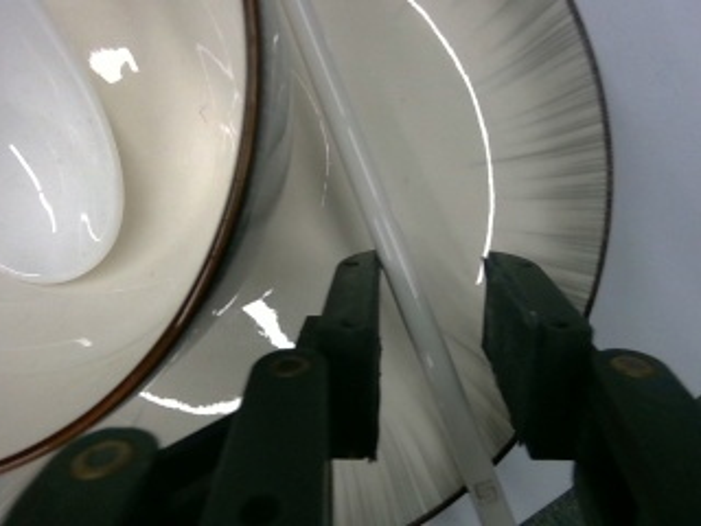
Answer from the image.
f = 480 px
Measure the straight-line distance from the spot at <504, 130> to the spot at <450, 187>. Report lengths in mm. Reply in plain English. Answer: The estimated distance from the spot at <450, 187> to the spot at <504, 130> is 19 millimeters.
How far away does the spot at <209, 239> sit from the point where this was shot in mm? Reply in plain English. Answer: From where the picture was taken, the spot at <209, 239> is about 113 millimeters away.
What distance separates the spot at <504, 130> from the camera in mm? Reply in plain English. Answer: The spot at <504, 130> sits 114 millimeters from the camera.
